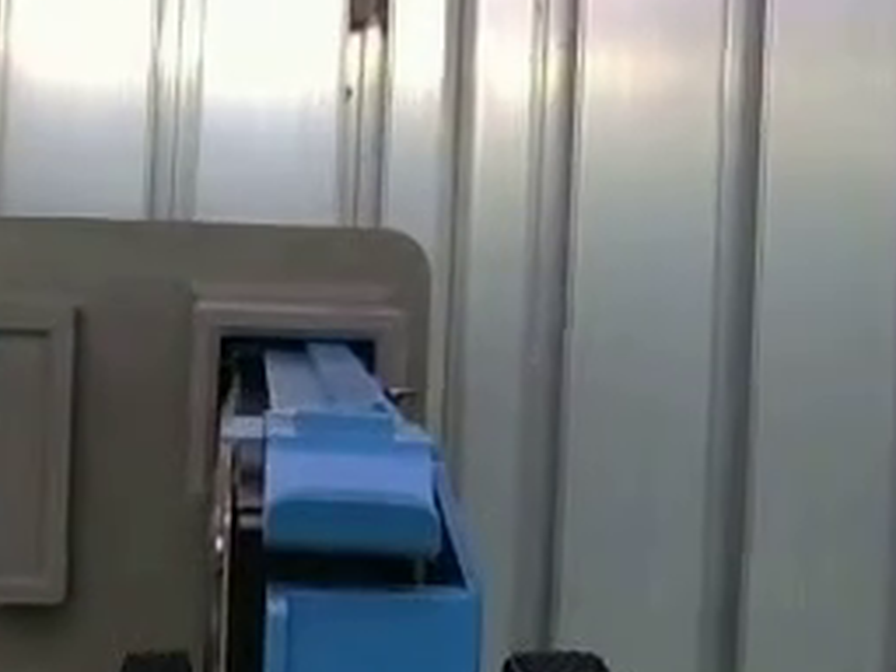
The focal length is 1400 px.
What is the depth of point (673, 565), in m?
0.29
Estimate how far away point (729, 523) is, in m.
0.29
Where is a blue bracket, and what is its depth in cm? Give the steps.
Position in the image: (365, 652)
Opposite edges: (266, 604), (476, 606)
Apparent size = √((476 − 266)² + (606 − 604)²) = 210 px
Real size ≈ 2.0 cm
Distance = focal length × real size ÷ apparent size = 1400 × 2.0 ÷ 210 = 13.3 cm
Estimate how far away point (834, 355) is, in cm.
29.6
